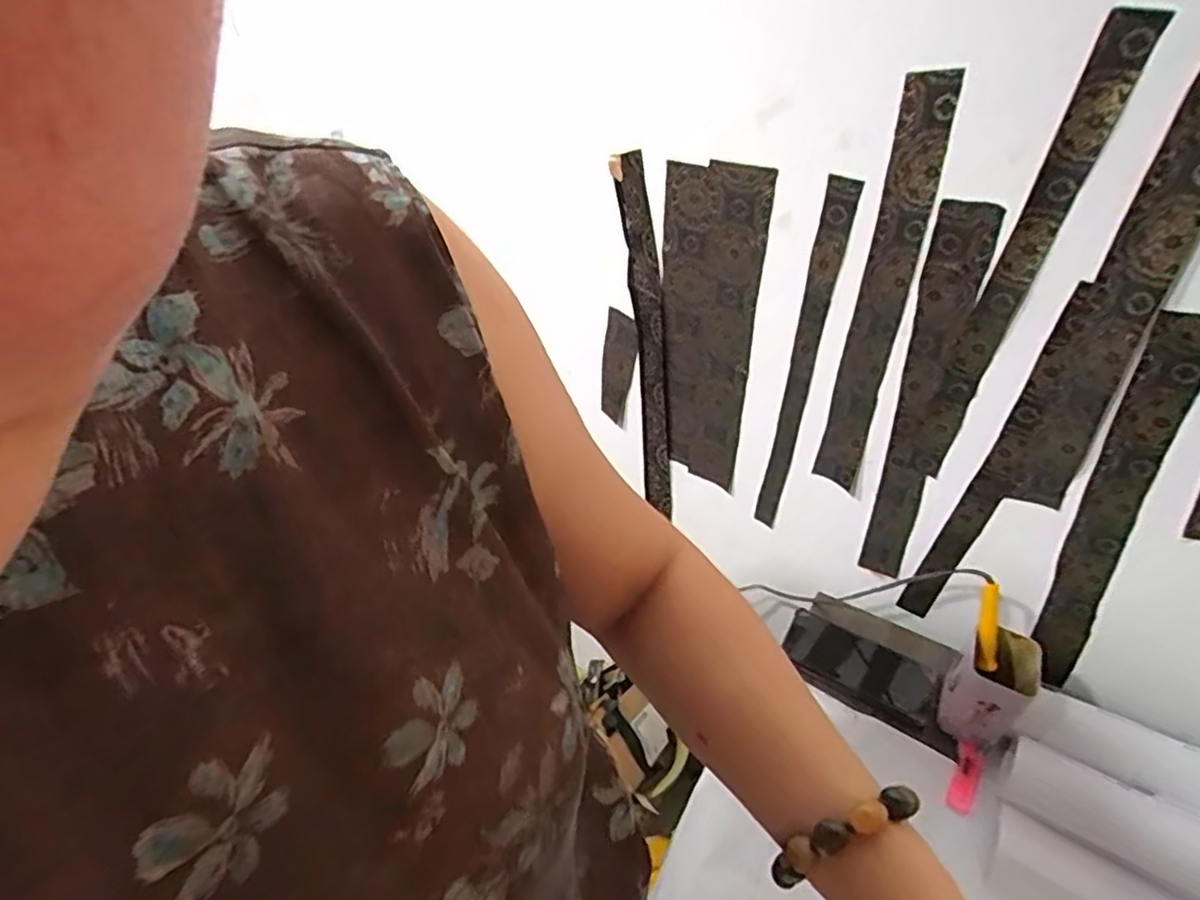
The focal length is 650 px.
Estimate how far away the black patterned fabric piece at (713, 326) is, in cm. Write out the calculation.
Edges: (724, 161), (680, 463)
True size ≈ 35.4 cm
Apparent size = sqrt((724 - 680)^2 + (463 - 161)^2) = 305 px
Distance from the camera = focal length * true size / apparent size = 650 * 35.4 / 305 = 75.4 cm
